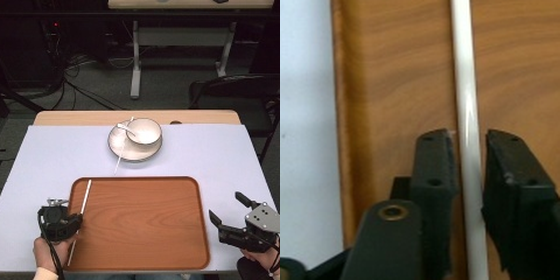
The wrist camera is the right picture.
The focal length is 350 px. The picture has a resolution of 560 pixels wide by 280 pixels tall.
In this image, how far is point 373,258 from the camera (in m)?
0.060

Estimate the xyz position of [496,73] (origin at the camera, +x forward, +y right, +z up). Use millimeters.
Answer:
(128, 28, 24)

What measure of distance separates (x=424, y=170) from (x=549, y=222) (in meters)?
0.030

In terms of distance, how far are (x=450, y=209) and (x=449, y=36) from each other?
0.078 m

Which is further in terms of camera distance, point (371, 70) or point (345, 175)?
point (371, 70)

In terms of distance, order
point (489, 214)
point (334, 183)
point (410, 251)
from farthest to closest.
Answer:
point (334, 183)
point (489, 214)
point (410, 251)

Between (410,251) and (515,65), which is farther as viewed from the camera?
(515,65)

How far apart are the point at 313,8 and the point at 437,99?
0.183 ft

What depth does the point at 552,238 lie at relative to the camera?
7.0 cm

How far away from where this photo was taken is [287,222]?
0.347 feet

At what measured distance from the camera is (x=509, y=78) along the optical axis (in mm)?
129

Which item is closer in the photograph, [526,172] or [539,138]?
[526,172]

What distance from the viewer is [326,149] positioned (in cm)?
11.4

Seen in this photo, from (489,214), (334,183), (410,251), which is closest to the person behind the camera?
(410,251)

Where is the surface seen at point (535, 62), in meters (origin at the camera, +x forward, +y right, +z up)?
(0.133, 0.044, 0.029)

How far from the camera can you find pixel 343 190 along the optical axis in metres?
0.096

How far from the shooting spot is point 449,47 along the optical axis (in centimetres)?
12.9

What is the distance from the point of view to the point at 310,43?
0.126m

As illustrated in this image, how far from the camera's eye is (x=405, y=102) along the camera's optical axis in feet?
0.391

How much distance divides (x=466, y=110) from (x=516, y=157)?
3.6 centimetres

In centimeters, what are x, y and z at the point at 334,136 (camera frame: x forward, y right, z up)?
(11.6, -2.8, 0.1)

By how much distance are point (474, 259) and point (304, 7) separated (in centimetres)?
10.5
